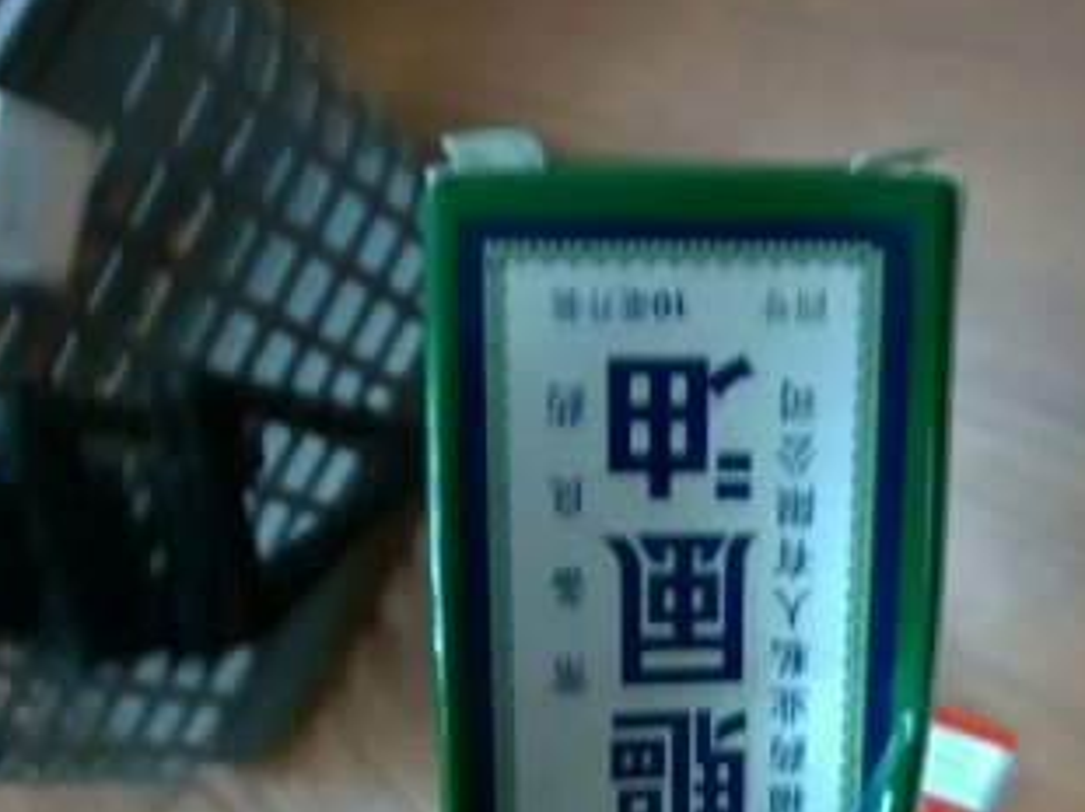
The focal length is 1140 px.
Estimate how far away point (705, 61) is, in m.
0.582
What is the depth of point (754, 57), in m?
0.566
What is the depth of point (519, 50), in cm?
66.0
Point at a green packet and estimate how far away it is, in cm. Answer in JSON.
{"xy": [687, 309], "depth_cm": 6.8}
